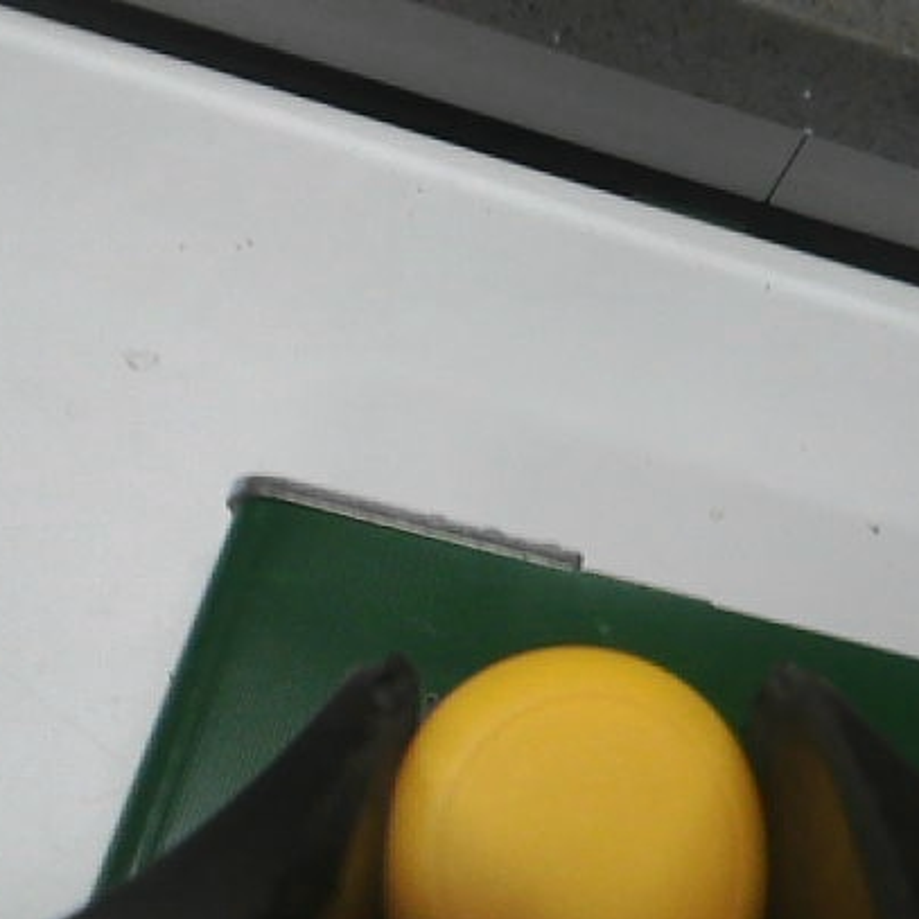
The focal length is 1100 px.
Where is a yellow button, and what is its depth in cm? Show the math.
Location: (576, 856)
Endpoints: (387, 863), (764, 863)
Span in the image = 764 − 387 = 377 px
Real span ≈ 3.6 cm
Depth = focal length × real span ÷ span in the image = 1100 × 3.6 ÷ 377 = 10.5 cm
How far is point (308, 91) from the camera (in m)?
0.383
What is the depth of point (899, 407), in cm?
38.4
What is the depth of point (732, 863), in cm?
10.6
